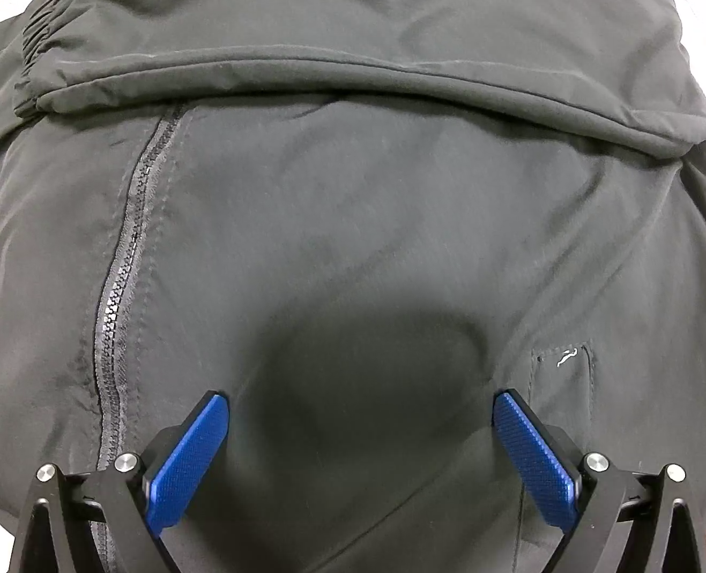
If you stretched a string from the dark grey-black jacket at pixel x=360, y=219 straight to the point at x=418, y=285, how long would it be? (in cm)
3.0
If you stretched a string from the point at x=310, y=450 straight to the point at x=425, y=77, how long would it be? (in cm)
14.4
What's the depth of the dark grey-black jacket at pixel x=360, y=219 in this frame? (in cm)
11.2
